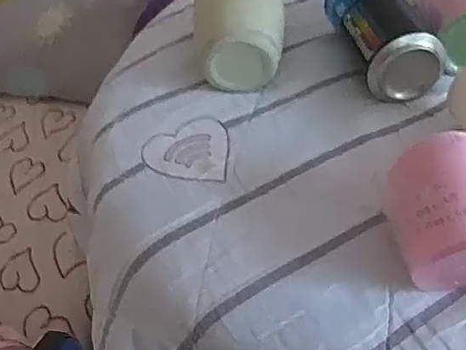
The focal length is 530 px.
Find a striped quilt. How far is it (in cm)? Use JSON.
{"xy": [280, 272], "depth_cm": 29.7}
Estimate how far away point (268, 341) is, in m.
0.275
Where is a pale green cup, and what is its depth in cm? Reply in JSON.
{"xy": [238, 21], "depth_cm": 37.5}
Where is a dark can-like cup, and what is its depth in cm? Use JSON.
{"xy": [386, 32], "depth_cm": 36.2}
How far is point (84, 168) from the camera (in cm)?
38.7
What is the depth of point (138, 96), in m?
0.407
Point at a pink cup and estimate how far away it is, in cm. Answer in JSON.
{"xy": [446, 212], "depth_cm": 25.8}
